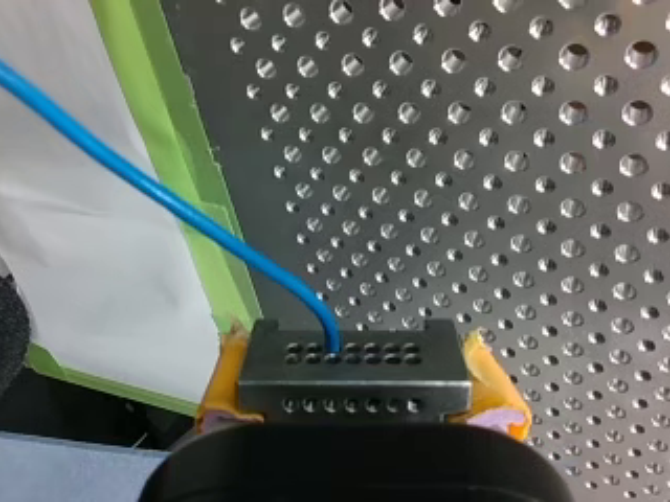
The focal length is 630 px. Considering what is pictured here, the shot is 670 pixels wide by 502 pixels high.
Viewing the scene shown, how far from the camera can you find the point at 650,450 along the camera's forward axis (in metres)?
0.31

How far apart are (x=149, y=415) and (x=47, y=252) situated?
0.57m

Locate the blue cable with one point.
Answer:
(137, 178)

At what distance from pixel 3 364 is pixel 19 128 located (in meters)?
0.25

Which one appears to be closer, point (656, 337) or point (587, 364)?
point (656, 337)

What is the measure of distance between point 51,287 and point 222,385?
0.44 metres

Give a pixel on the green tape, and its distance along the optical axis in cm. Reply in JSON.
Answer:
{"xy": [170, 157], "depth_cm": 32.4}

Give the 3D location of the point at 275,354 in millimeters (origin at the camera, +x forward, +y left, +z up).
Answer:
(116, 11, -19)

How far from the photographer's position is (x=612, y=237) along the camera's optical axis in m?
0.24

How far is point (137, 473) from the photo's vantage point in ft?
1.75

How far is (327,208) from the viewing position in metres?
0.30

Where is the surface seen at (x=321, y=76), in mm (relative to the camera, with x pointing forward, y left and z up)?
(252, 5, 69)

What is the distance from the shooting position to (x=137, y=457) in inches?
20.51

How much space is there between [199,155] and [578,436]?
24.3 centimetres

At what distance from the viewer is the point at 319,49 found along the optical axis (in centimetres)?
24.5

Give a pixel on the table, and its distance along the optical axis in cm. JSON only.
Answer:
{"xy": [574, 210], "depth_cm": 24.5}

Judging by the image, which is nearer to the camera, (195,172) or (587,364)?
(587,364)

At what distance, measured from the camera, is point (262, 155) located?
0.966 ft

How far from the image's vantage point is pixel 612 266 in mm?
251

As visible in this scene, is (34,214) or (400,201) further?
(34,214)
